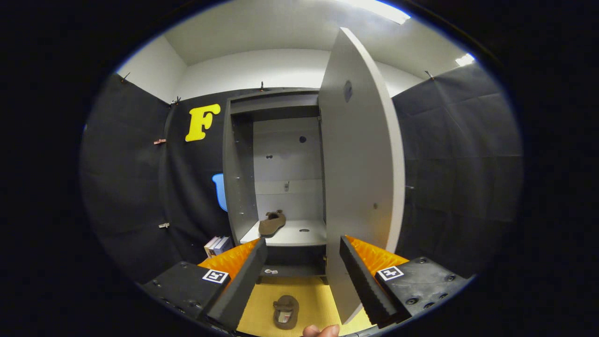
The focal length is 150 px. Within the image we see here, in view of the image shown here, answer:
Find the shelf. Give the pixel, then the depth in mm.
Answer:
(300, 236), 562 mm

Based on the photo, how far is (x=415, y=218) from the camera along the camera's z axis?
88.1 cm

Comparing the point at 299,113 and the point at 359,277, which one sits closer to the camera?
the point at 359,277

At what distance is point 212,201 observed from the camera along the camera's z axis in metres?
0.860

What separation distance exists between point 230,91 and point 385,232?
47.58 inches

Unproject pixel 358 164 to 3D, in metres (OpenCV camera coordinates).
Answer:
(0.081, -0.018, 0.215)

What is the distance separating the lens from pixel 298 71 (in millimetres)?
1034

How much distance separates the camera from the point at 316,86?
105.3 centimetres

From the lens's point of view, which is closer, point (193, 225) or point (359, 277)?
point (359, 277)

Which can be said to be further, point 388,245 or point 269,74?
point 269,74

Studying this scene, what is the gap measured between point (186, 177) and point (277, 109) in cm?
81.7

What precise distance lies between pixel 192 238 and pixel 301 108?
120.4 centimetres

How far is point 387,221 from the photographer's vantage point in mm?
134

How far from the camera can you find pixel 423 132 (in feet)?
2.581

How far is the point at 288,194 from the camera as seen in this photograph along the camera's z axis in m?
0.780

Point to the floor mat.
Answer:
[318, 294]

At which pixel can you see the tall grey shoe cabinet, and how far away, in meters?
[240,187], 0.596 meters

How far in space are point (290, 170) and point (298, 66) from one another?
110.9 cm

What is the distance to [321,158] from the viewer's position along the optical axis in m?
0.776

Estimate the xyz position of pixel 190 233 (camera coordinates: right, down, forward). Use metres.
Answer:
(-0.827, 0.494, 0.822)
